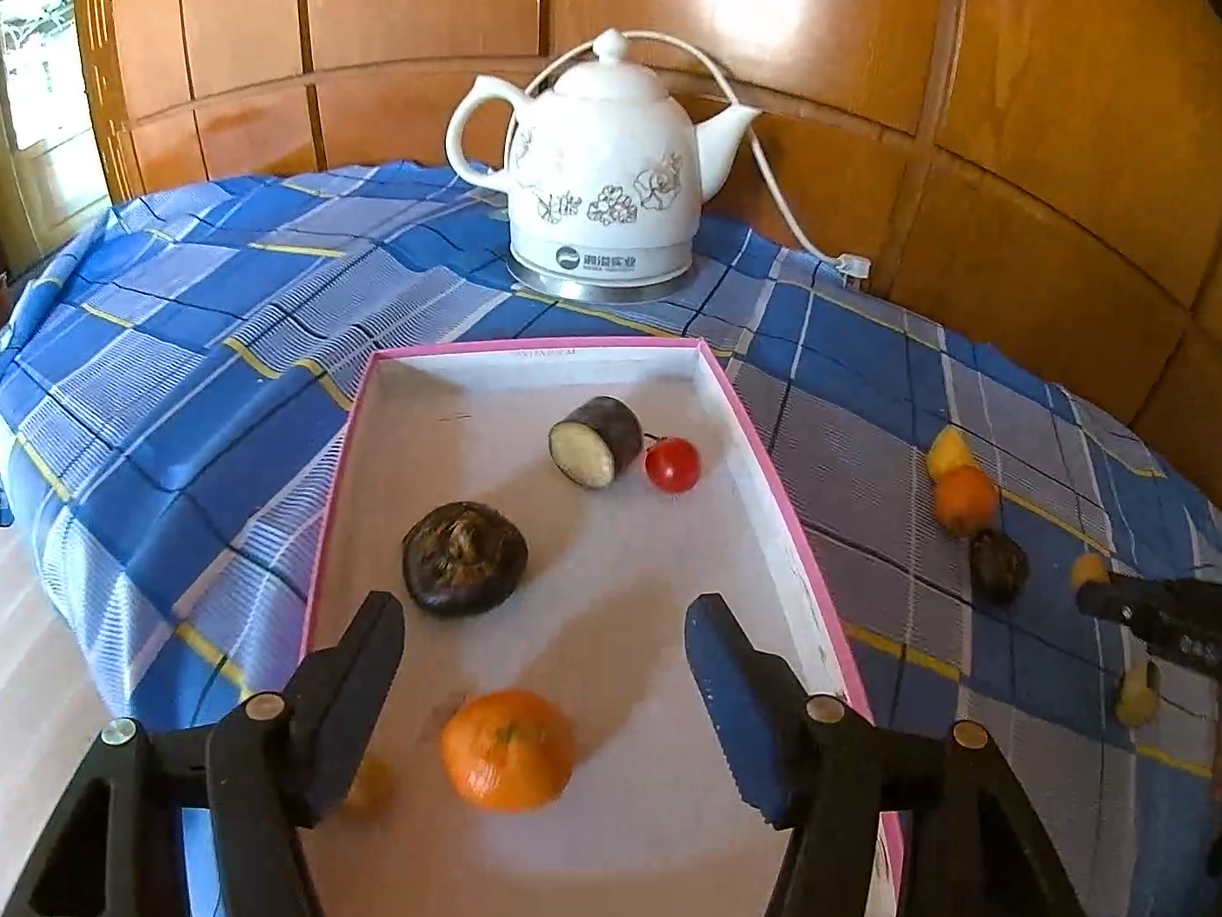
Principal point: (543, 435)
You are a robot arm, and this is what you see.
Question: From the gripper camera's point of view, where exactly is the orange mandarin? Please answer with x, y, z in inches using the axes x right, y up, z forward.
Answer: -0.4, -3.2, 5.3

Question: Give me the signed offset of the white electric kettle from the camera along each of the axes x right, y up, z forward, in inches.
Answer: 1.6, 7.3, 12.3

